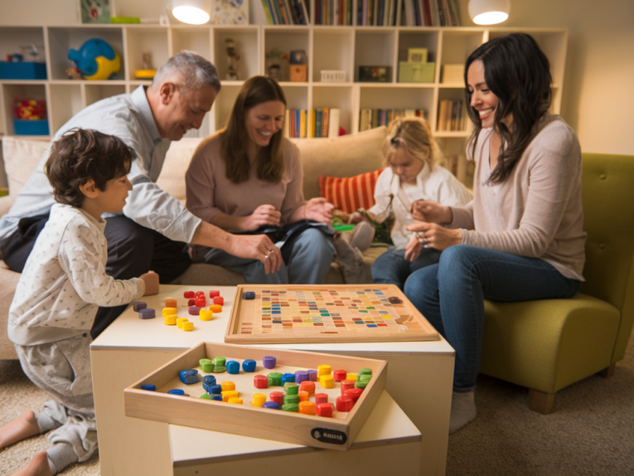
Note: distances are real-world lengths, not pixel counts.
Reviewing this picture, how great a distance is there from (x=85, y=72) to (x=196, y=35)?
2.68 ft

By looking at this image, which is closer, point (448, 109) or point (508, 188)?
point (508, 188)

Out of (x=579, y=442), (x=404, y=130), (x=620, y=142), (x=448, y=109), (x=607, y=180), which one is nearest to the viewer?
(x=579, y=442)

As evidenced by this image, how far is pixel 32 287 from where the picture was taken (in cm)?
114

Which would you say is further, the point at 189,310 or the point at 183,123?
the point at 183,123

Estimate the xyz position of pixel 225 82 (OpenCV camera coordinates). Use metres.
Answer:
(-0.62, -1.05, 3.35)

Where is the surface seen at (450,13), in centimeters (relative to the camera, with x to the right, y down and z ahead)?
(90, -152, 345)

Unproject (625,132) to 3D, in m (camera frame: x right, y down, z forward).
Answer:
(1.79, -0.62, 3.04)

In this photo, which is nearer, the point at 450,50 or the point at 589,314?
the point at 589,314

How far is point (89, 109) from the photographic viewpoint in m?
1.63

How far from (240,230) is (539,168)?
97 cm

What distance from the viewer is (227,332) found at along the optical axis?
101 cm

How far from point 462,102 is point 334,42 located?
40.4 inches

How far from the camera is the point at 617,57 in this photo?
124 inches

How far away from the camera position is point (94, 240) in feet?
3.71

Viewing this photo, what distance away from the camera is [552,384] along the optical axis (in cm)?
145

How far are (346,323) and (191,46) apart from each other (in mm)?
3119

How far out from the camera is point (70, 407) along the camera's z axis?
4.11 feet

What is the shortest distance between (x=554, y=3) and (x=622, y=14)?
2.16ft

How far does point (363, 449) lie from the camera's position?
744 millimetres

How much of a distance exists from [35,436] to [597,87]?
3.62 metres

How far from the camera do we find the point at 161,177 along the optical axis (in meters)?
2.09

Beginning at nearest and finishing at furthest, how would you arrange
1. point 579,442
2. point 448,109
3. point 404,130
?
1. point 579,442
2. point 404,130
3. point 448,109
